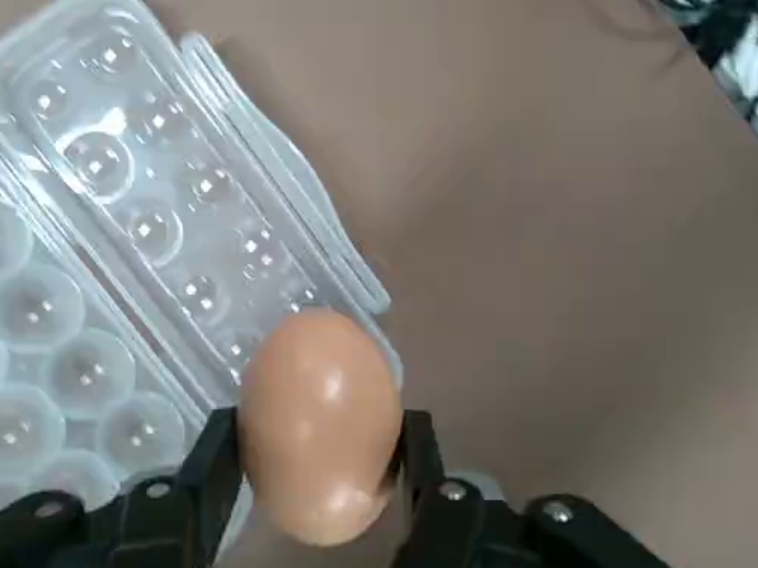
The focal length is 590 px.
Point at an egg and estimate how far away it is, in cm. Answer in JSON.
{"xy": [319, 410], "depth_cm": 13.6}
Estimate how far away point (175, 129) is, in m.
0.348
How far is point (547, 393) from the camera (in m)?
0.394
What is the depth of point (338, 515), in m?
0.139
